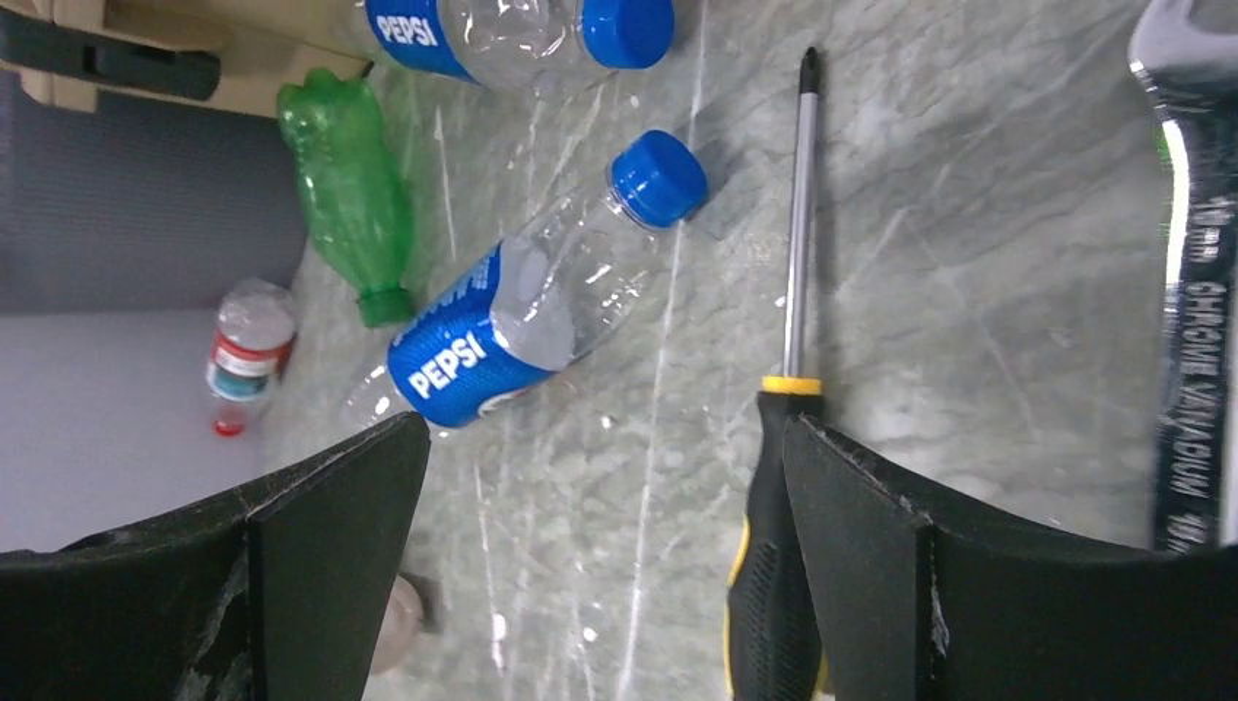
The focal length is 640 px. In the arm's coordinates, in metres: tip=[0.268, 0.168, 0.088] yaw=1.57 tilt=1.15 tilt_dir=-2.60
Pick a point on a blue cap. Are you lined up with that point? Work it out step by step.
Blue cap: at (659, 183)
Going straight down, the gripper lands at: (760, 415)
Error right in the image: about -0.033 m
Error up in the image: about 0.075 m
Image right, in the arm's axes = (cos(yaw), sin(yaw)) = (cos(1.57), sin(1.57)) = (0.001, 1.000)
Image up, in the arm's axes = (-sin(yaw), cos(yaw)) = (-1.000, 0.001)
Move = error right * image right + error up * image up = -0.033 * (0.001, 1.000) + 0.075 * (-1.000, 0.001) = (-0.075, -0.033) m
Target = tip + move = (0.268, 0.168) + (-0.075, -0.033) = (0.193, 0.135) m
Length of the move = sqrt((-0.075)^2 + (-0.033)^2) = 0.082 m
Lined up (within 0.02 m)? 0.082 >= 0.02, so no
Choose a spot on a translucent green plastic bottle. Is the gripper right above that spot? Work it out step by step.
Translucent green plastic bottle: at (354, 196)
Going straight down, the gripper lands at: (760, 415)
Error right in the image: about -0.278 m
Error up in the image: about 0.118 m
Image right, in the arm's axes = (cos(yaw), sin(yaw)) = (cos(1.57), sin(1.57)) = (0.001, 1.000)
Image up, in the arm's axes = (-sin(yaw), cos(yaw)) = (-1.000, 0.001)
Move = error right * image right + error up * image up = -0.278 * (0.001, 1.000) + 0.118 * (-1.000, 0.001) = (-0.118, -0.278) m
Target = tip + move = (0.268, 0.168) + (-0.118, -0.278) = (0.150, -0.110) m
Length of the move = sqrt((-0.118)^2 + (-0.278)^2) = 0.302 m
Lined up (within 0.02 m)? 0.302 >= 0.02, so no
